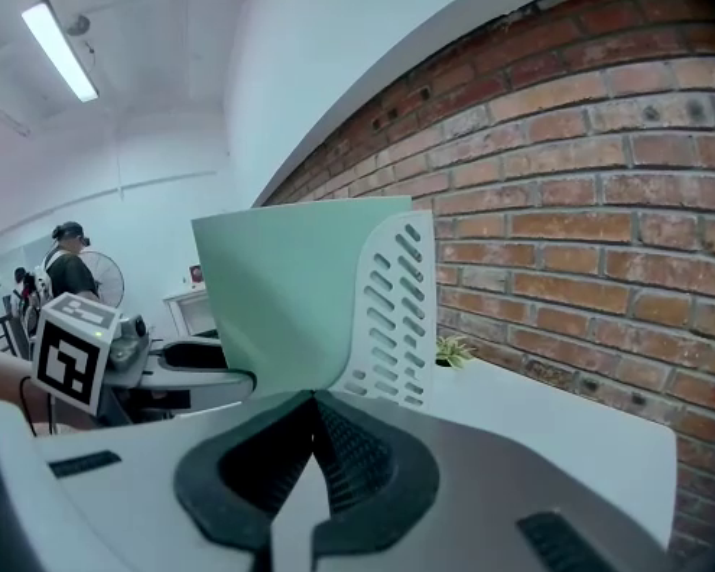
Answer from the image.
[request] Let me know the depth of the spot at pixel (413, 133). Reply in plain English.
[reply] In this image, the depth of the spot at pixel (413, 133) is roughly 0.521 meters.
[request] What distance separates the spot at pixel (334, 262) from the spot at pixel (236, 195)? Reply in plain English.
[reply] The spot at pixel (334, 262) and the spot at pixel (236, 195) are 2.889 meters apart.
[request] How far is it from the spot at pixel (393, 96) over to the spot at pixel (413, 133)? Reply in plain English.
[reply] From the spot at pixel (393, 96) to the spot at pixel (413, 133) it is 0.141 meters.
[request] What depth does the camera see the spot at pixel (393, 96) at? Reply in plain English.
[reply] The image puts the spot at pixel (393, 96) at a depth of 0.518 meters.
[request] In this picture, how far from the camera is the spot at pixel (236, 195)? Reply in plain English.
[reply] Measured from the camera, the spot at pixel (236, 195) is 2.404 meters away.
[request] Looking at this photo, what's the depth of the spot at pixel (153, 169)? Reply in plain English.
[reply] The image puts the spot at pixel (153, 169) at a depth of 1.778 meters.
